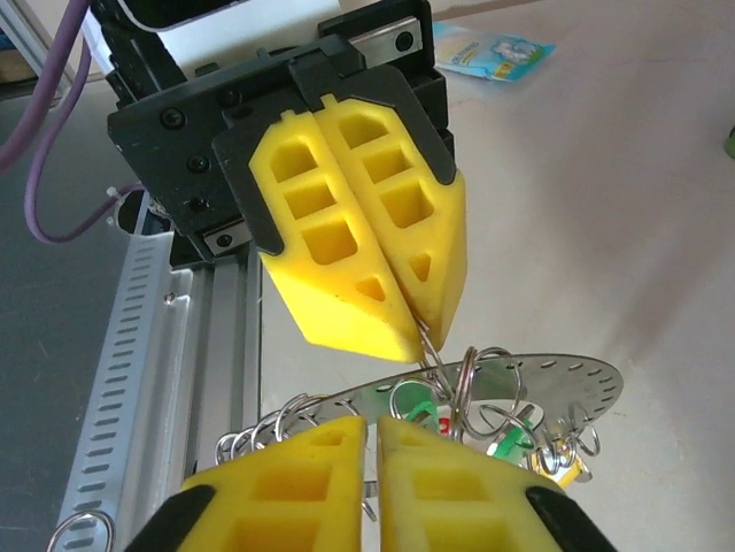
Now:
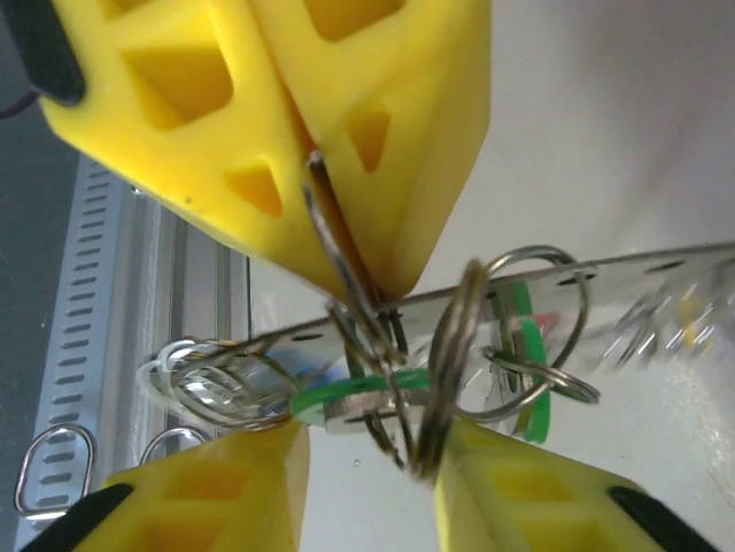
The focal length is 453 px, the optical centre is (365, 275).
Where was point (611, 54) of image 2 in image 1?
[560, 191]
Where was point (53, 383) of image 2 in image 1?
[80, 472]
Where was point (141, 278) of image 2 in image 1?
[167, 377]
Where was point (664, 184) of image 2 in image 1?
[609, 295]
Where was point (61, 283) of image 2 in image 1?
[96, 381]
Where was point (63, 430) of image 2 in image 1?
[87, 516]
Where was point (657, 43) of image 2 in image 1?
[595, 182]
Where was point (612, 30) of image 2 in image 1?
[560, 172]
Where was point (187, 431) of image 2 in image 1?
hidden
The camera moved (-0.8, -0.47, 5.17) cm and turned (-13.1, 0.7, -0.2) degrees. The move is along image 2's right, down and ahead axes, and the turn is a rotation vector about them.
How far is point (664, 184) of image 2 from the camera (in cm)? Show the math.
Match in image 1: (609, 295)
Lens distortion: small
With the camera's turn undone = (609, 295) rotated by (13.1, -0.7, 0.2) degrees = (606, 192)
Parallax in x = 606 - 664 = -58 px
Pixels from centre = 606 - 365 = 241 px
Depth = (focal length * move right - pixels from centre * move ahead) / parallax = (453 * (-0.8) - 241 * 5.17) / (-58) = (-362.4 - 1245.97) / (-58) = -1608.37 / (-58) = 27.7 cm
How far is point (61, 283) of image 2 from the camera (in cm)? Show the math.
Match in image 1: (96, 381)
Lens distortion: small
With the camera's turn undone = (96, 381) rotated by (13.1, -0.7, 0.2) degrees = (95, 275)
Parallax in x = 95 - 61 = 34 px
Pixels from centre = 95 - 365 = -270 px
Depth = (focal length * move right - pixels from centre * move ahead) / parallax = (453 * (-0.8) - (-270) * 5.17) / 34 = (-362.4 - (-1395.9)) / 34 = 1033.5 / 34 = 30.4 cm
